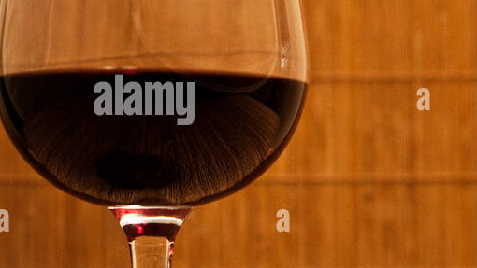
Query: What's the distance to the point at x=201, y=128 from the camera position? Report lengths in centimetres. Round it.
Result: From the lens, the point at x=201, y=128 is about 35 centimetres away.
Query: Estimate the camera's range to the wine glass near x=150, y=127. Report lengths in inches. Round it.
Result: The distance from the camera to the wine glass near x=150, y=127 is 14 inches.
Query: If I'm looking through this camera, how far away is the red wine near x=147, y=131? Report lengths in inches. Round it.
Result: The estimated depth of the red wine near x=147, y=131 from the camera is 14 inches.
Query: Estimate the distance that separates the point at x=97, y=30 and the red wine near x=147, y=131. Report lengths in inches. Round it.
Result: The direct distance between the point at x=97, y=30 and the red wine near x=147, y=131 works out to 1 inch.
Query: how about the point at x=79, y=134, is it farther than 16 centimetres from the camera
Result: yes
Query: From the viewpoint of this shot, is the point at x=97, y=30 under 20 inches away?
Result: yes
